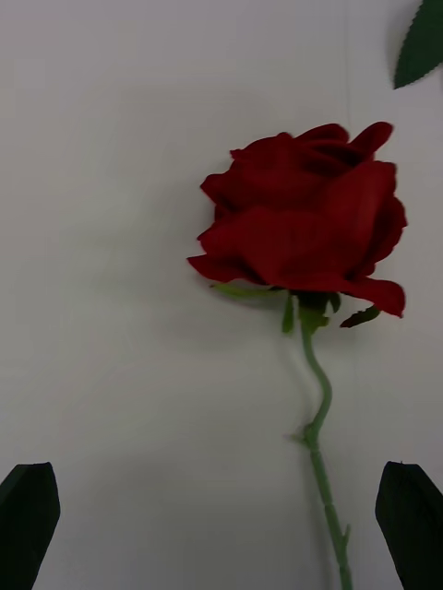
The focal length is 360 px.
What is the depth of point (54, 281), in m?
0.16
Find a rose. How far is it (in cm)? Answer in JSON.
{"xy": [320, 207], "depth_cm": 11.9}
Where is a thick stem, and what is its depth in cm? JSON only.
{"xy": [311, 435], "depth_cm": 19.1}
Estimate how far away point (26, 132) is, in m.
0.16
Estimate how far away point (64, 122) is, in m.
0.16
